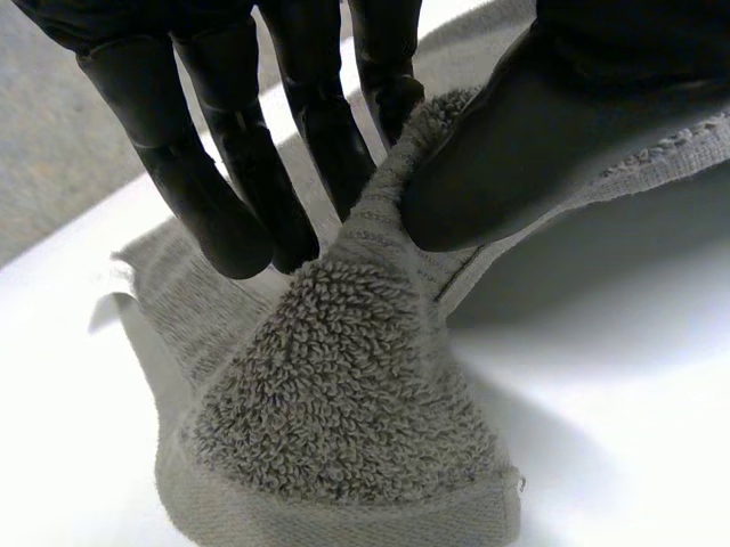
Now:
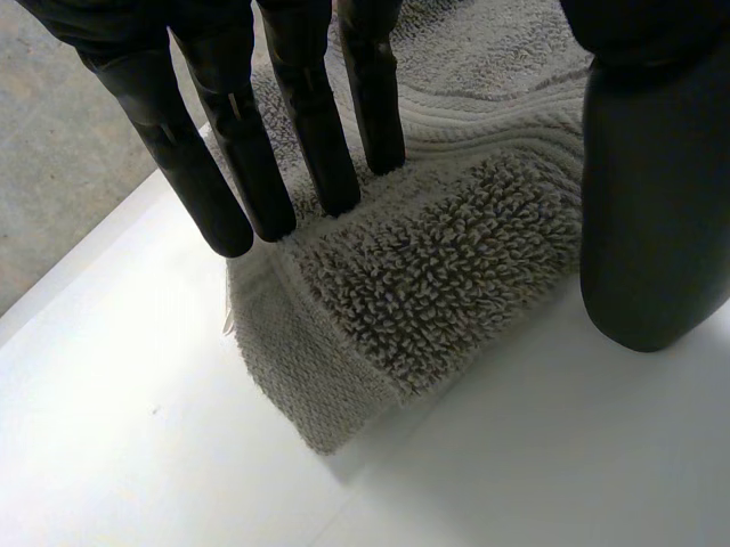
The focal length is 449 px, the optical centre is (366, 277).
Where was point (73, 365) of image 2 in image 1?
out of view
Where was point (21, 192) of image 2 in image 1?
out of view
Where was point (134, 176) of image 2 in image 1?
[64, 214]
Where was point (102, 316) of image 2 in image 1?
[32, 358]
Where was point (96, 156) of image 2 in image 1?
[28, 192]
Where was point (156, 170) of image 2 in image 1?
[89, 211]
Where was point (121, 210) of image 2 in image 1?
[47, 246]
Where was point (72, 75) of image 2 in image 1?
[16, 116]
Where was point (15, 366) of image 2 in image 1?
out of view
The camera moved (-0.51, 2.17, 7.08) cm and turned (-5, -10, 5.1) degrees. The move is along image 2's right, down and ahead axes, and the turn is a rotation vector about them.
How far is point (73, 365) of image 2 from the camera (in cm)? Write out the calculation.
Match in image 1: out of view, so can't triangulate
Depth ~ 26.4 cm
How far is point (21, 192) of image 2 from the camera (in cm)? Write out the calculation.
Match in image 1: out of view, so can't triangulate
Depth ~ 49.0 cm
